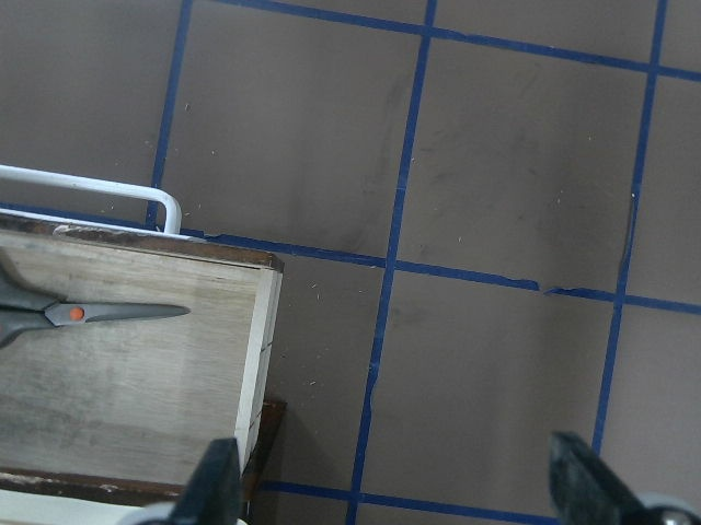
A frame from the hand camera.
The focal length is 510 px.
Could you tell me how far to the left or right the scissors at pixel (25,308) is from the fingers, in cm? 25.7cm left
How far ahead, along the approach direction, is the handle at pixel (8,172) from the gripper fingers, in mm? 205mm
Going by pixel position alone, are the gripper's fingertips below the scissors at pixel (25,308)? yes
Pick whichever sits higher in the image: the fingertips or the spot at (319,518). the fingertips
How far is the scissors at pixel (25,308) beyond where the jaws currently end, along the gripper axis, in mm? 215mm
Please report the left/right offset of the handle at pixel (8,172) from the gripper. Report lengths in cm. 25.6cm left
